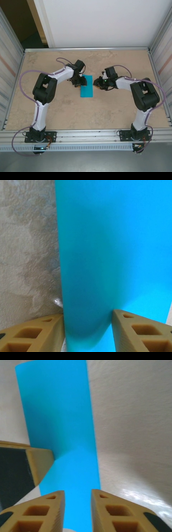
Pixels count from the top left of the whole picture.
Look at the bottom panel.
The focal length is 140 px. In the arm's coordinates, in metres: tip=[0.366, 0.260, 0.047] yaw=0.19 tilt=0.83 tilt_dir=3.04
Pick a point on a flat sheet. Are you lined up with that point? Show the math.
Flat sheet: pixel (60, 413)
Where the gripper would land if it went straight down: (108, 478)
Error right in the image: about -0.055 m
Error up in the image: about 0.051 m
Image right, in the arm's axes = (cos(yaw), sin(yaw)) = (cos(0.19), sin(0.19)) = (0.982, 0.189)
Image up, in the arm's axes = (-sin(yaw), cos(yaw)) = (-0.189, 0.982)
Move = error right * image right + error up * image up = -0.055 * (0.982, 0.189) + 0.051 * (-0.189, 0.982) = (-0.064, 0.040) m
Target = tip + move = (0.366, 0.260) + (-0.064, 0.040) = (0.302, 0.300) m
Length of the move = sqrt((-0.064)^2 + 0.040^2) = 0.075 m
Lined up (within 0.02 m)? 0.075 >= 0.02, so no
